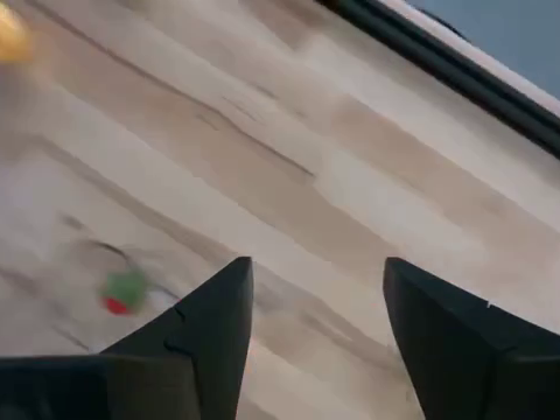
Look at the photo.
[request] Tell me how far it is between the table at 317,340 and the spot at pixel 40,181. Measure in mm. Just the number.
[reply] 276
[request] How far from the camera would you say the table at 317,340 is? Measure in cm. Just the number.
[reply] 32.0
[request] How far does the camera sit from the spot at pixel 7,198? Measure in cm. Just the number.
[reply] 33.6
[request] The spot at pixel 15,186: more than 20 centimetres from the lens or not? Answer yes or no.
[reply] yes
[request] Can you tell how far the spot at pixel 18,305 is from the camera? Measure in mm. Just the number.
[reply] 332
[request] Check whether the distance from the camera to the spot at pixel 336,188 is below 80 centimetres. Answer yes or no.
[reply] yes
